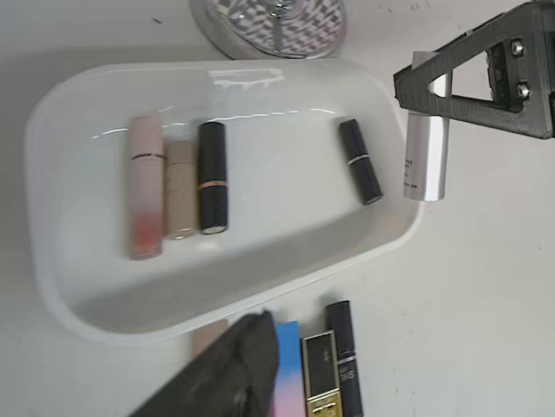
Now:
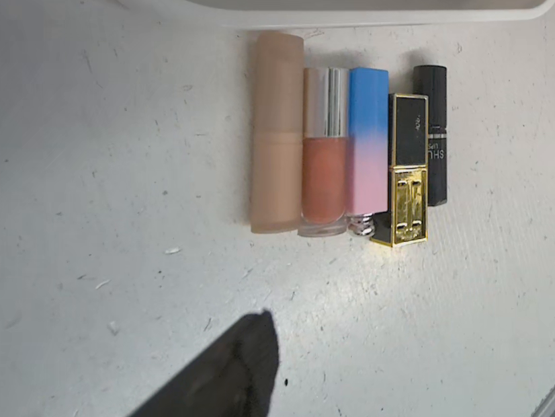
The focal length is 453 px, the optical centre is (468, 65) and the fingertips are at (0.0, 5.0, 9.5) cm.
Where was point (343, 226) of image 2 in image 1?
out of view
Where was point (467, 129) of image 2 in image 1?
[379, 343]
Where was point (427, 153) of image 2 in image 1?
[337, 378]
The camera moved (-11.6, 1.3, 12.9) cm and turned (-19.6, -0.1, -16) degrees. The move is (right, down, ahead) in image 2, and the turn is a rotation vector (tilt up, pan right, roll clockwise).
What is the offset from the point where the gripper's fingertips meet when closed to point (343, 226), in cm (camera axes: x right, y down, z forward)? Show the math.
Match in image 1: out of view, so can't triangulate
Depth ~ 23.6 cm
Right of the camera ~ -6.6 cm
Down from the camera ~ 7.9 cm
From the fingertips = (right, down, depth) - fingertips = (-6.6, 7.9, 23.6) - (0.0, 5.0, 9.5) = (-6.6, 2.9, 14.1) cm
Between the fingers? no
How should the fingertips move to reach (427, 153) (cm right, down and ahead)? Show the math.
Match in image 1: (337, 378)
Lens distortion: small
With the camera's turn undone = (337, 378) rotated by (19.6, 0.1, 16) degrees = (305, 149)
Disparity in x = 305 - 427 = -122 px
Pixels from centre = 305 - 468 = -163 px
Depth = (focal length * move right - pixels from centre * move ahead) / disparity = (453 * (-11.6) - (-163) * 12.9) / (-122) = (-5254.8 - (-2102.7)) / (-122) = -3152.1 / (-122) = 25.8 cm
Right of the camera ~ -2.4 cm
Down from the camera ~ 4.7 cm
From the fingertips = (right, down, depth) - fingertips = (-2.4, 4.7, 25.8) - (0.0, 5.0, 9.5) = (-2.4, -0.3, 16.3) cm
Between the fingers? no
